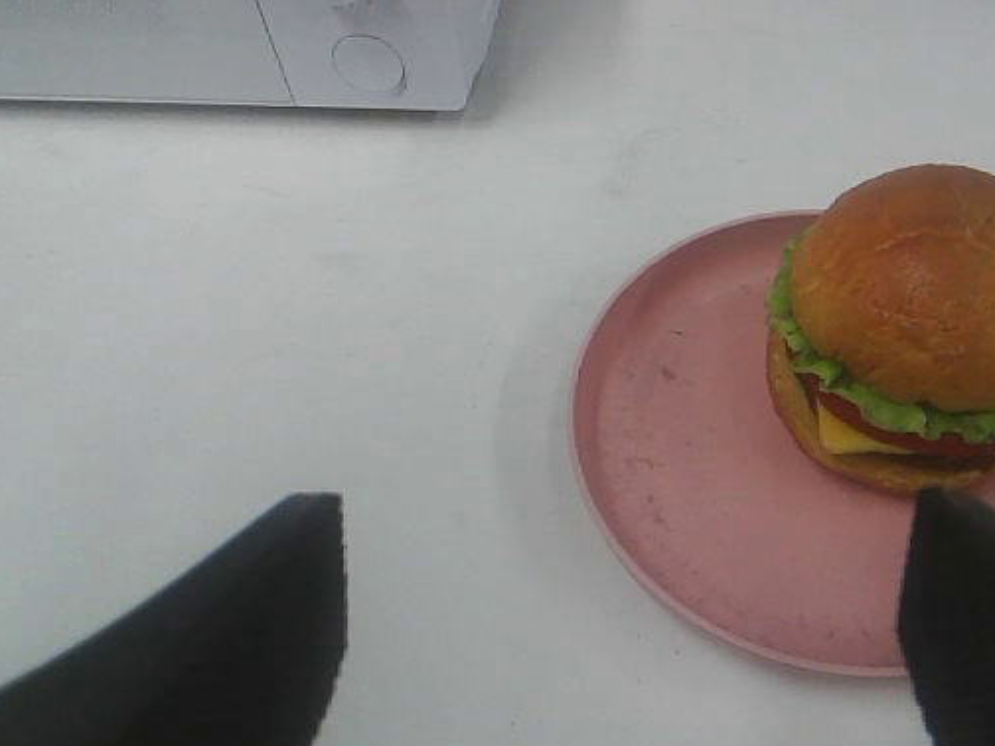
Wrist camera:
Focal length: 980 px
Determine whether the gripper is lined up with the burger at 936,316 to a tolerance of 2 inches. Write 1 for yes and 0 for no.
0

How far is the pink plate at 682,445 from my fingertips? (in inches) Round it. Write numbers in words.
eleven inches

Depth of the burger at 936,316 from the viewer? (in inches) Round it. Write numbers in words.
thirteen inches

